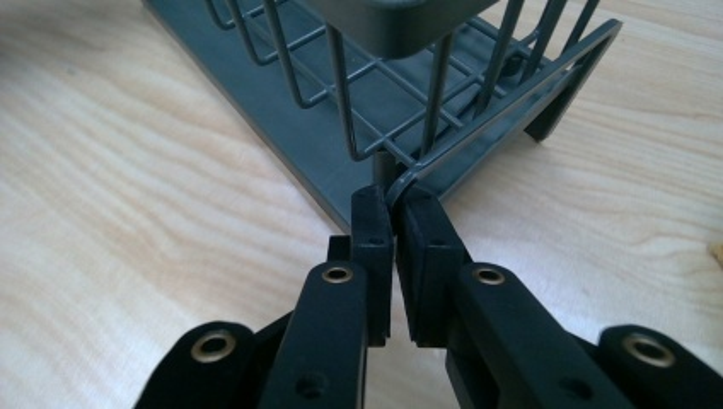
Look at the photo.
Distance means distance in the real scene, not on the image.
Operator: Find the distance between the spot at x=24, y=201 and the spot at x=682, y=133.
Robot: 11.5 inches.
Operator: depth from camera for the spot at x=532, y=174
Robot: 6.1 inches.
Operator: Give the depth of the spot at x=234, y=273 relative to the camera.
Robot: 5.5 inches.
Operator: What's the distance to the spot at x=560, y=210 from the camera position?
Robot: 5.8 inches.
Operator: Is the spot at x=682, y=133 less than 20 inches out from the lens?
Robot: Yes.
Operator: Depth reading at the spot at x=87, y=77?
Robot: 7.8 inches.
